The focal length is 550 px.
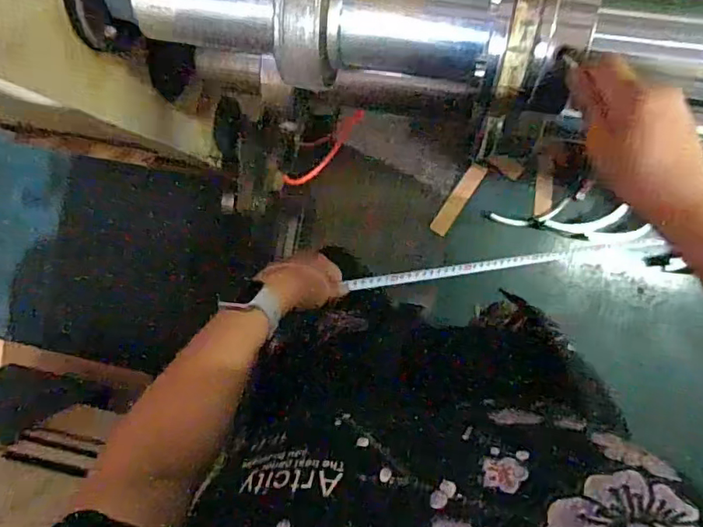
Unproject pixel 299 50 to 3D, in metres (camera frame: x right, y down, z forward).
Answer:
(-0.042, -0.168, 0.431)

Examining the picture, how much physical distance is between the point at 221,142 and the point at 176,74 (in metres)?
0.198

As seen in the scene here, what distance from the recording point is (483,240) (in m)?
1.365

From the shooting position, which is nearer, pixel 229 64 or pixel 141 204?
pixel 229 64

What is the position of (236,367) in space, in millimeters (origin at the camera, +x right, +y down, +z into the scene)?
(-101, 91, 475)

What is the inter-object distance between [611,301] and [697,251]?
1.039 meters

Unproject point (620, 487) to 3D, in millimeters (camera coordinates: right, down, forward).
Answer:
(111, 93, 235)

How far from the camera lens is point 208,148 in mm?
819

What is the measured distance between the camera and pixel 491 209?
134.7 centimetres

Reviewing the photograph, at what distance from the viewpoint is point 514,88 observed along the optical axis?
0.418m

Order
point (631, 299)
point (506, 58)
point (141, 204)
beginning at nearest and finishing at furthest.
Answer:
point (506, 58) → point (141, 204) → point (631, 299)

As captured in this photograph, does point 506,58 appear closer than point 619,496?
No

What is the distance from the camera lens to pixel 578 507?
0.228 metres

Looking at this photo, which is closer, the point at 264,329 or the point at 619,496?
the point at 619,496

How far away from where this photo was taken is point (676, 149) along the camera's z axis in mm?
369

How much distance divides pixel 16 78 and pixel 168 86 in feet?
0.745

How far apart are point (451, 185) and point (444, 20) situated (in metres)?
0.929

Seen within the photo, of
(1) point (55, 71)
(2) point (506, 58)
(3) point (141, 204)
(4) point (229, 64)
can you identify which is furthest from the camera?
(3) point (141, 204)

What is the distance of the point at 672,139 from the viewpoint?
36.8cm

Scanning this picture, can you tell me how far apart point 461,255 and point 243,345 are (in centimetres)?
96.4

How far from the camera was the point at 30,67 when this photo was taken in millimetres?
441

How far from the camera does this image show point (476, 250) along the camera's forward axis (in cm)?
137.1

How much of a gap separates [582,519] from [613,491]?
20 mm
